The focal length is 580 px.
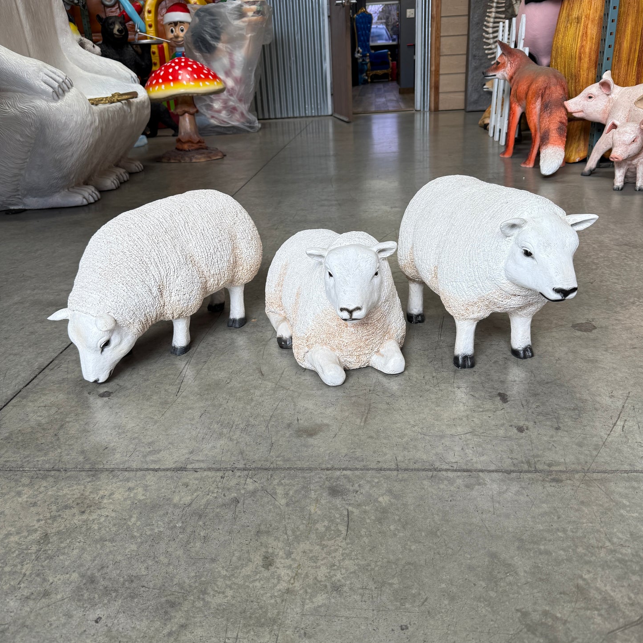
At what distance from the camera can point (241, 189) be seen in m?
5.62

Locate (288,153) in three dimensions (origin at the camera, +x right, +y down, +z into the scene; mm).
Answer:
(-430, -2171, 7462)

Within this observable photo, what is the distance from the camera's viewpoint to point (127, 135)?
6.01m

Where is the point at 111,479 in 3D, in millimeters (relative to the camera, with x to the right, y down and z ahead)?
(-664, 501, 1829)

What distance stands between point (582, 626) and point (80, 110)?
16.3ft

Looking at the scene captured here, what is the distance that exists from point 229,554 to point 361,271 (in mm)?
1006

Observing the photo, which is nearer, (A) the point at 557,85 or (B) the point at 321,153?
(A) the point at 557,85

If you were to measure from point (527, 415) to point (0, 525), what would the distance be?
171 centimetres

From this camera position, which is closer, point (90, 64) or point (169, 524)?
point (169, 524)

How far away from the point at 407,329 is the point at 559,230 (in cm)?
98

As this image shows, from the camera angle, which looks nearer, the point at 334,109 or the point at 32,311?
the point at 32,311

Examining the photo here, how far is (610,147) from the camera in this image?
492cm

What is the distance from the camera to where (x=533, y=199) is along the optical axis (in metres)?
2.03

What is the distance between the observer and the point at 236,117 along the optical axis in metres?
9.44

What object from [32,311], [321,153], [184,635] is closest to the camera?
[184,635]

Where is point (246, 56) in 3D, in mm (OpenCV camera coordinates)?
(-1169, -4122, 8971)

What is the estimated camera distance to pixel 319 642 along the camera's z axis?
1.27m

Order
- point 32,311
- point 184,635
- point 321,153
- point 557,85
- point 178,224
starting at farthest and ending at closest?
1. point 321,153
2. point 557,85
3. point 32,311
4. point 178,224
5. point 184,635

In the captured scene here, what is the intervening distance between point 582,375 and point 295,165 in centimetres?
501

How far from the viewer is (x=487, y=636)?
1261 mm

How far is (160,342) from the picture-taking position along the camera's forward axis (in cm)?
276

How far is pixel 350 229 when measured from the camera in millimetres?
4172

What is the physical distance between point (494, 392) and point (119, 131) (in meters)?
4.89
